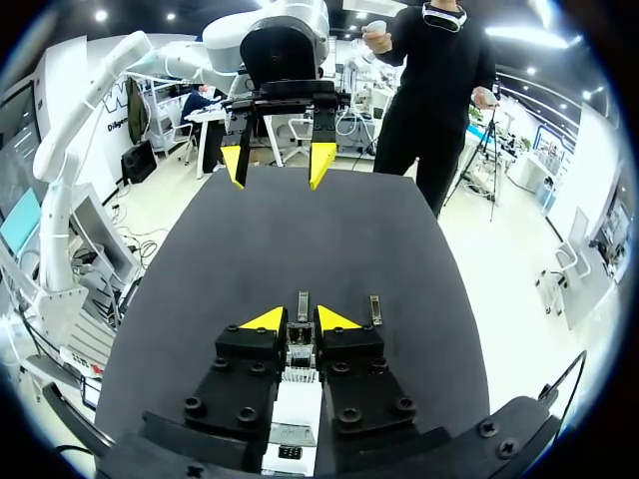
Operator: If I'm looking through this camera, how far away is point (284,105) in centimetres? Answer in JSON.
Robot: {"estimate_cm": 18.9}
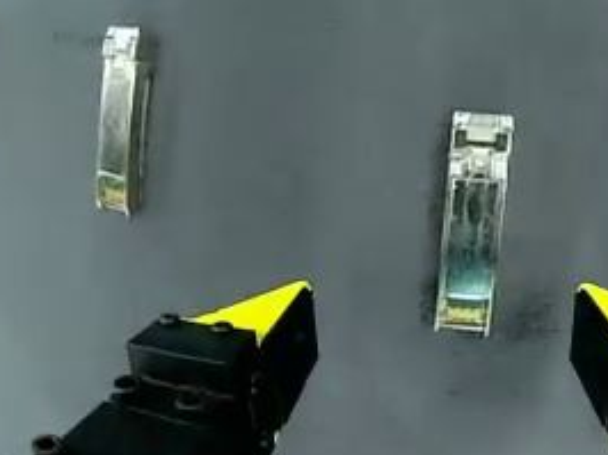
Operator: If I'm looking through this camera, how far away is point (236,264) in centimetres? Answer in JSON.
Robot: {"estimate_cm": 14.5}
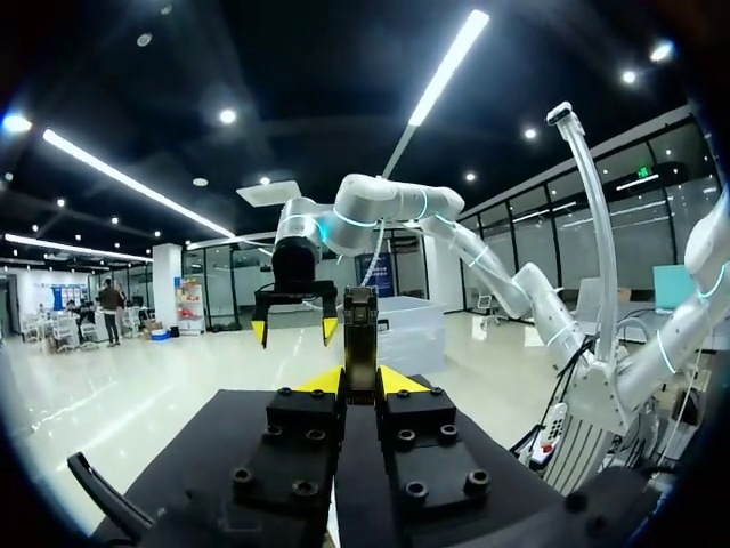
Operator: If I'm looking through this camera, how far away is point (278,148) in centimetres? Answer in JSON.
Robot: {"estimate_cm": 245.3}
